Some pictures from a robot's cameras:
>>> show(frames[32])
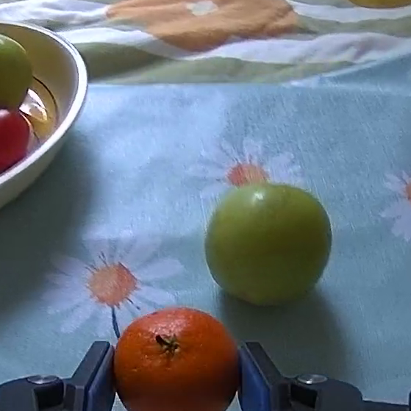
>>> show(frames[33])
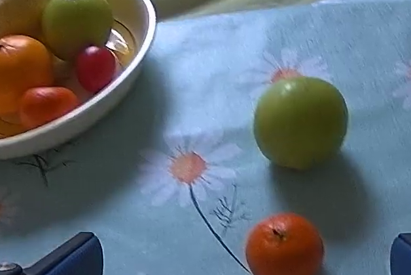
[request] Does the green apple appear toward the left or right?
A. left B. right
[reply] B. right
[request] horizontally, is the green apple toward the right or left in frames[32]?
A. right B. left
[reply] A. right
